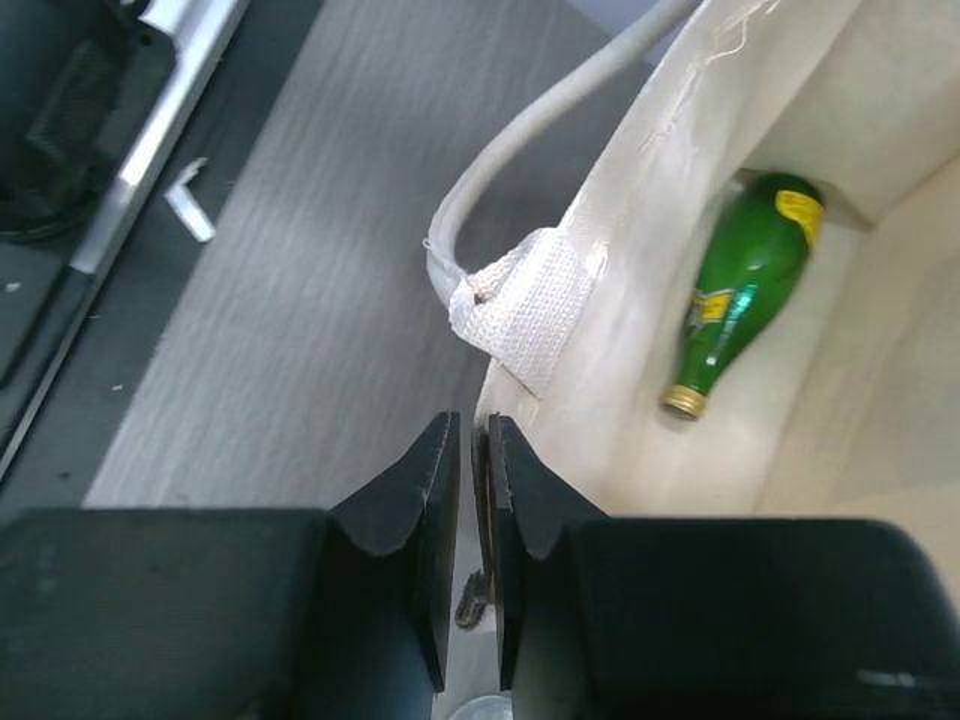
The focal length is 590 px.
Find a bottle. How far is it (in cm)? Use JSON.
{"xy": [743, 285], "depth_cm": 39.9}
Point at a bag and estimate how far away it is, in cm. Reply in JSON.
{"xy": [660, 405], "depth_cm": 41.1}
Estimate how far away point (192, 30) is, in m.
0.313
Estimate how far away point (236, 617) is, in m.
0.031
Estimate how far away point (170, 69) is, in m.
0.304
